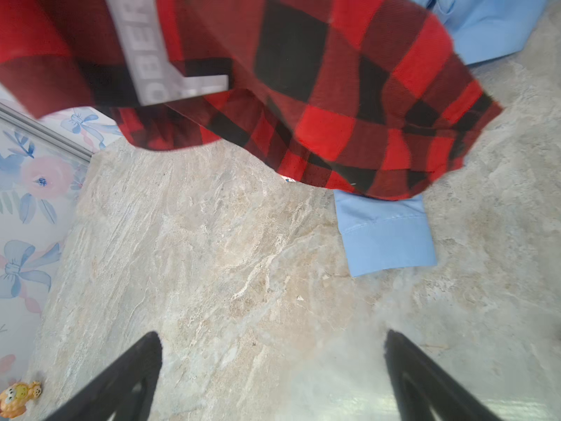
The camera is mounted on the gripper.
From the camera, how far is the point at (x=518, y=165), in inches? Around 9.9in.
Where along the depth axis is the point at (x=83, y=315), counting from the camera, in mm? Around 513mm.
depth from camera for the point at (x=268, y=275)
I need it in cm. Around 33.9cm.
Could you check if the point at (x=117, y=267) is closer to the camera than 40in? Yes.
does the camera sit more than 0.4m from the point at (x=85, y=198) Yes.
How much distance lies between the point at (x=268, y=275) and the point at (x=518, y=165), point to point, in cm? Around 31.1cm.
